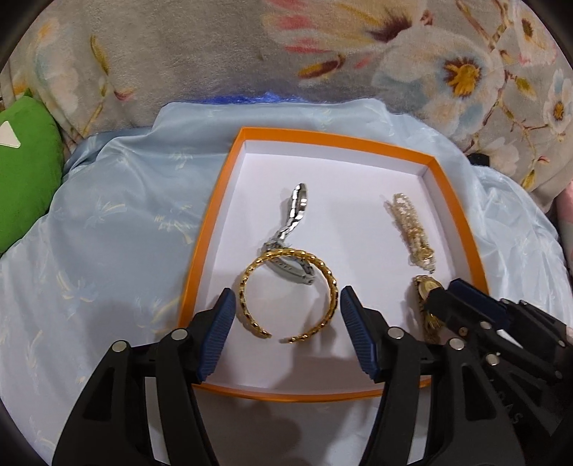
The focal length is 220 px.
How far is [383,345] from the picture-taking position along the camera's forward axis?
0.071m

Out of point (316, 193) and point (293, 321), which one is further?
point (316, 193)

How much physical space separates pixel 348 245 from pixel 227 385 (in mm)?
125

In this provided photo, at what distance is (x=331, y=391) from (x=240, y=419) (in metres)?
0.054

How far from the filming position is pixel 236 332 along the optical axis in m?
0.120

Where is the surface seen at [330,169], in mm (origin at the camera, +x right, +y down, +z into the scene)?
(41, -61, 202)

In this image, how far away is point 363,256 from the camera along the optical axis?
155 millimetres

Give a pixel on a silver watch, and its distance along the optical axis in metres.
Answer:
[295, 212], 0.155 metres

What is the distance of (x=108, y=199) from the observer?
0.174 metres

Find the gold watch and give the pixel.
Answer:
[426,287]

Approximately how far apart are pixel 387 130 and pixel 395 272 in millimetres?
149

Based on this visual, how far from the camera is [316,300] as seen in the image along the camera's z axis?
0.135 metres

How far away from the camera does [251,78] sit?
21.4 centimetres

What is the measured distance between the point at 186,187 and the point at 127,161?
97mm

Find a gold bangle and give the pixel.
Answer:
[249,271]

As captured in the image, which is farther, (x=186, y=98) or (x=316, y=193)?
(x=186, y=98)

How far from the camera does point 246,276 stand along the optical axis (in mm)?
134

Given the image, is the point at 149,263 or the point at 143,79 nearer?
the point at 149,263

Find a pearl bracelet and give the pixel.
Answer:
(412, 233)

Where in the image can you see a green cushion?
(25, 169)

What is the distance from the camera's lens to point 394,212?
17.8 centimetres

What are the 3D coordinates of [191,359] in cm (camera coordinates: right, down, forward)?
(-3.3, 4.3, 6.1)

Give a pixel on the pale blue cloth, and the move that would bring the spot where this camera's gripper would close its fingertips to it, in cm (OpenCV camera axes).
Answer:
(107,233), offset (-16.2, -3.4, 2.1)
